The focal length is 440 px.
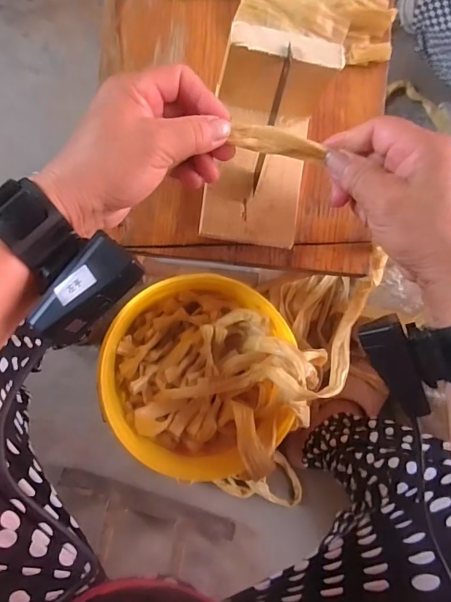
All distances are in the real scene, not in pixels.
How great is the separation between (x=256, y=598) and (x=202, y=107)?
1.429 ft

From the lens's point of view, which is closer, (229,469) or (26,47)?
(229,469)

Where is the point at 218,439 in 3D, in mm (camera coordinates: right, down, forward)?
(-11, 205, 632)

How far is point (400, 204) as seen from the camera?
10.61 inches

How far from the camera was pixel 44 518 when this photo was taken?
0.353 meters

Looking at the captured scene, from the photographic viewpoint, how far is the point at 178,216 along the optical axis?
0.360 m

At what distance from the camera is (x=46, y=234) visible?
24.7cm

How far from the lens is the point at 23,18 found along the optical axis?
2.565 feet

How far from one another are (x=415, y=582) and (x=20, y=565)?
1.048ft

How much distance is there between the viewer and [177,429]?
595 millimetres

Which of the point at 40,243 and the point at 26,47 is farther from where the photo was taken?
the point at 26,47

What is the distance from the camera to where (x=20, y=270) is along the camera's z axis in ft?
0.806

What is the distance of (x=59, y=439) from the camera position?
2.412 ft

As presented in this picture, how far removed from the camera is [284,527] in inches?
30.61

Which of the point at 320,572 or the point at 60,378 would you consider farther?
the point at 60,378

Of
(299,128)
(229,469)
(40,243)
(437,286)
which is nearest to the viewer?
(40,243)

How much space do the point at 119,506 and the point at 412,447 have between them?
487mm

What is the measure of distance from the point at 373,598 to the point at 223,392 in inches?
11.76

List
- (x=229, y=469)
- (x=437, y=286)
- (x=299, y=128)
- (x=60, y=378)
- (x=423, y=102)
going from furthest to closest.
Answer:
(x=423, y=102)
(x=60, y=378)
(x=229, y=469)
(x=299, y=128)
(x=437, y=286)

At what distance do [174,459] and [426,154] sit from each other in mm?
452

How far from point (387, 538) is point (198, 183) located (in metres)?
0.338

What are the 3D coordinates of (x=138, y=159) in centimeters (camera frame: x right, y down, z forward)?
(-5.2, -8.2, 25.7)

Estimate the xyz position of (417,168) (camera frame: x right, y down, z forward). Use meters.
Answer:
(0.112, -0.078, 0.276)
